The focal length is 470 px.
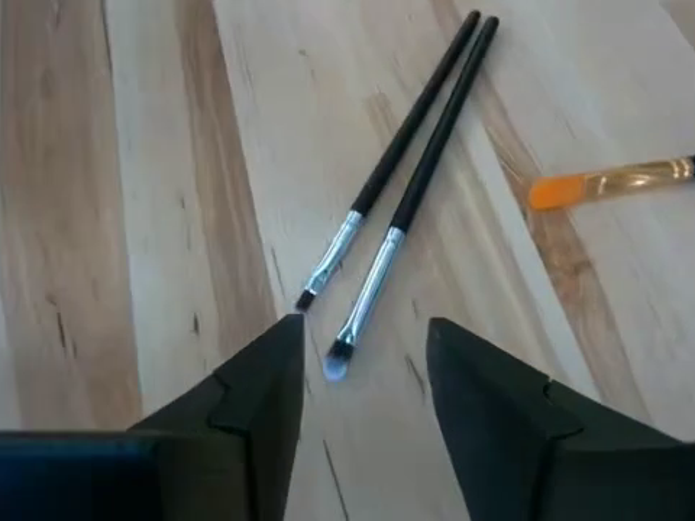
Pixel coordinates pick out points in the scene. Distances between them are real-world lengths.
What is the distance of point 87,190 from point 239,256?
0.061m

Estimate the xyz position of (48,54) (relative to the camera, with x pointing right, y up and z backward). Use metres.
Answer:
(-0.121, 0.084, -0.183)

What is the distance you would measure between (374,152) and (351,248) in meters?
0.039

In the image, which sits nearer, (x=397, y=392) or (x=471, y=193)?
(x=397, y=392)

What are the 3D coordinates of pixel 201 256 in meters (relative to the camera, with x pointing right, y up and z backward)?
(-0.048, 0.001, -0.153)

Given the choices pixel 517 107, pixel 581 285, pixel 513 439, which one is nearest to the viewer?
pixel 513 439

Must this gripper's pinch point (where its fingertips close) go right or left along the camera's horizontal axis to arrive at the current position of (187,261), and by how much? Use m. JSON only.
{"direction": "left", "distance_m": 0.058}

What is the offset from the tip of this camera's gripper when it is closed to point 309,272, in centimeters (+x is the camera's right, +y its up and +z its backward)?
(-1.7, 1.6, -4.2)

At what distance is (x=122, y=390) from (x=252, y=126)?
10.1 centimetres

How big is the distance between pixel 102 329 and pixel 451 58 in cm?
16.0

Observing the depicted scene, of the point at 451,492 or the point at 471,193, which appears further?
the point at 471,193

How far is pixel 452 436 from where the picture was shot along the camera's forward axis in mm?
89

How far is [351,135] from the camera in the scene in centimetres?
17.2

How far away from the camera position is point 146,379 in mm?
138

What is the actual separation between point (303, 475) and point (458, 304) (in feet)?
0.226

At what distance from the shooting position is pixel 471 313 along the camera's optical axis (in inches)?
5.85

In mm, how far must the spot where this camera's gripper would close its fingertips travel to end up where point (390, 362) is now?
35

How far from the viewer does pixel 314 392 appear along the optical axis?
0.138m

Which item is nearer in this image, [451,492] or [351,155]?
[451,492]

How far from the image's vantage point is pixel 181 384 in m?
0.138

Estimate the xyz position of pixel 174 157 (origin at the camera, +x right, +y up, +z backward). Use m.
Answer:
(-0.063, 0.037, -0.167)

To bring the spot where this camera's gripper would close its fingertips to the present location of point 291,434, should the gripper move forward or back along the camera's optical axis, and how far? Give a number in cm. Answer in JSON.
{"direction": "back", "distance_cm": 2.4}

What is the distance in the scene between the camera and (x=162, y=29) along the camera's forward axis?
19.0 centimetres

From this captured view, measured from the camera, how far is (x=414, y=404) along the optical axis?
0.452 feet

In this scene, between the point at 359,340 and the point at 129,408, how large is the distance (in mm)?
71

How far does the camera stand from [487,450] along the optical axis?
0.247 feet

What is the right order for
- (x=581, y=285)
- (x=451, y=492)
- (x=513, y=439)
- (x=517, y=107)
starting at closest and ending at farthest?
(x=513, y=439)
(x=451, y=492)
(x=581, y=285)
(x=517, y=107)
